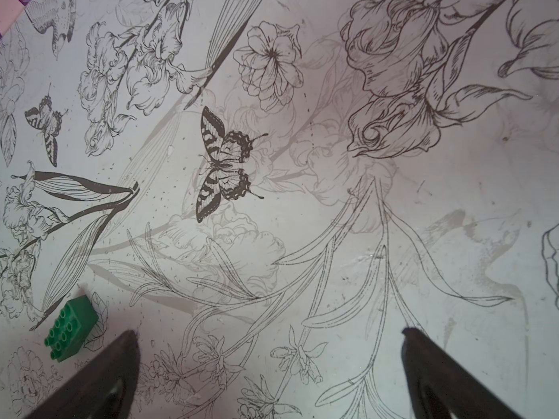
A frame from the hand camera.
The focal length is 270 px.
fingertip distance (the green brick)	29 cm
